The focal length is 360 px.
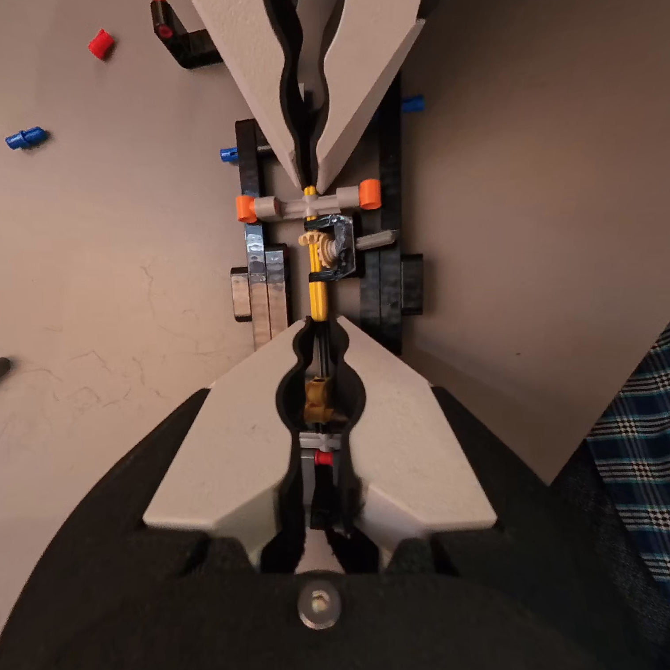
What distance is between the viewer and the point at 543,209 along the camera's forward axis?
0.476 ft

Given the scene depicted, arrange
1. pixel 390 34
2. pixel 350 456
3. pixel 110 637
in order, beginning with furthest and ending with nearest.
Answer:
pixel 390 34, pixel 350 456, pixel 110 637

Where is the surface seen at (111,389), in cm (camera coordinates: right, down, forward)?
(-10.8, 2.8, 16.7)

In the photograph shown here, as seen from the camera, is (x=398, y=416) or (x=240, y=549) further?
(x=398, y=416)

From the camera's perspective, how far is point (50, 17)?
0.508 ft

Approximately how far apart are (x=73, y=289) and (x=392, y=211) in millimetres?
149

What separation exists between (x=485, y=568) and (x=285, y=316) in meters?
0.114

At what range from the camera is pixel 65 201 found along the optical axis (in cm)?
16.1

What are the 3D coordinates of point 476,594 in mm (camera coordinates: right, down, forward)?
(20, 37, 48)

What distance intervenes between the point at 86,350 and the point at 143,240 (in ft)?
0.197

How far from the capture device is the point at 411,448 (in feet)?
0.250

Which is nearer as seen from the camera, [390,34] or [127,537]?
[127,537]

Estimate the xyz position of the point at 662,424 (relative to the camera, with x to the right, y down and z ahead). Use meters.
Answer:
(0.149, 0.042, 0.167)

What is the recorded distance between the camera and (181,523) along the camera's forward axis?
0.060 metres

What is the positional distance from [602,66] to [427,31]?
64 millimetres

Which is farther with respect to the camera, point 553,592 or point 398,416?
point 398,416

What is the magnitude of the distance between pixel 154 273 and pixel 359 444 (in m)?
0.132

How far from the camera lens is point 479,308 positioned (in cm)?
15.0

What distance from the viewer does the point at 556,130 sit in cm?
14.2

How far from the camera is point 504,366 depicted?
0.496ft

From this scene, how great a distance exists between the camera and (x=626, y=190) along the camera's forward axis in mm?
142

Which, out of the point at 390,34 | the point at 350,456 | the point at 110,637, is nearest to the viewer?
the point at 110,637

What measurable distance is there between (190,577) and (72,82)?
0.201m
